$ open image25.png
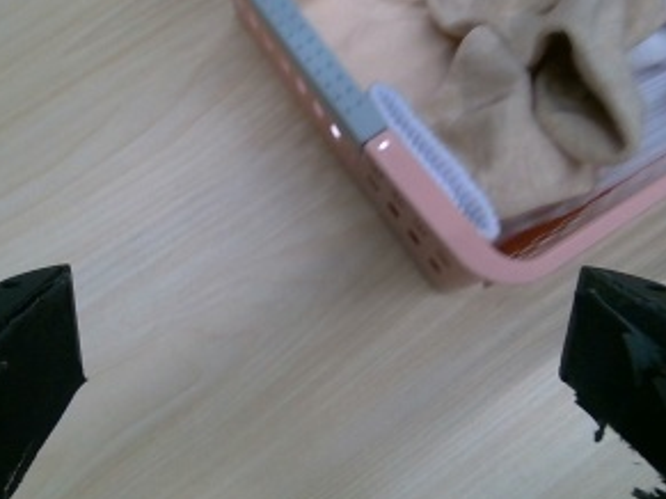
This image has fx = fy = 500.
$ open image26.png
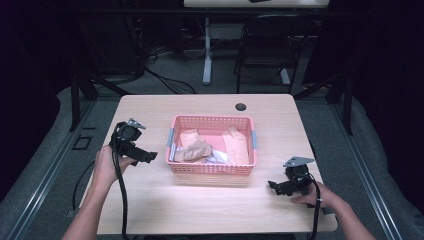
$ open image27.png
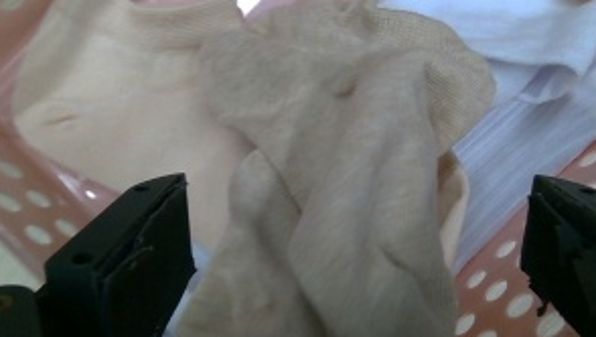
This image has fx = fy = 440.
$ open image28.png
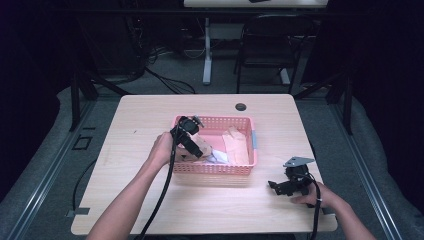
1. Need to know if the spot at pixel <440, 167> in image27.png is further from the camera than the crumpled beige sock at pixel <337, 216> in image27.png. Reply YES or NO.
YES
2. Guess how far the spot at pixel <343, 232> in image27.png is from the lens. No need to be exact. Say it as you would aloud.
four inches
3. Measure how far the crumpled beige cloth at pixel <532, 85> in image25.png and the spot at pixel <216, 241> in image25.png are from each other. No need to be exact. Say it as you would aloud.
six inches
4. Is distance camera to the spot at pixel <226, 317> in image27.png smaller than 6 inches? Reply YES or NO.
YES
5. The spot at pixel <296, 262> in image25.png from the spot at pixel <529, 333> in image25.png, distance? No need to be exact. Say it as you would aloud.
four inches
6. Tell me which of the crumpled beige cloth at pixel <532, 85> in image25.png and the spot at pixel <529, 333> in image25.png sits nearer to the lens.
the crumpled beige cloth at pixel <532, 85> in image25.png
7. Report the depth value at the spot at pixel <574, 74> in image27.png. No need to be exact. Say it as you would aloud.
five inches
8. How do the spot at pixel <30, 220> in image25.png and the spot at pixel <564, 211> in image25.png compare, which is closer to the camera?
the spot at pixel <564, 211> in image25.png
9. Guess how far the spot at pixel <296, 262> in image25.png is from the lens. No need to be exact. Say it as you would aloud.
nine inches
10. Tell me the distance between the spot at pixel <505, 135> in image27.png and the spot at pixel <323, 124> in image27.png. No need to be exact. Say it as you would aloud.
three inches
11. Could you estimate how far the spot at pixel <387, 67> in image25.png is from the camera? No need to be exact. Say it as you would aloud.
ten inches
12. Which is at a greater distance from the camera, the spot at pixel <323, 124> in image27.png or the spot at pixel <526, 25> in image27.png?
the spot at pixel <526, 25> in image27.png
